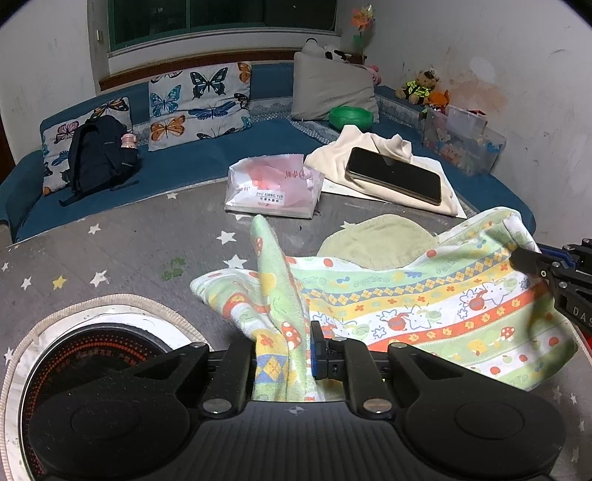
* **the plastic bag seen at (268, 184) measured length:** 4.9 inches.
* **the plastic bag seen at (268, 184) width, estimated:** 3.1 inches.
* **the plastic bag seen at (268, 184) to the soft cloth seen at (329, 159) straight line:** 5.8 inches.
* **closer to viewer the soft cloth seen at (329, 159) vs the plastic bag seen at (268, 184):** The plastic bag.
* **the phone seen at (403, 177) depth value:** 16.0 inches.
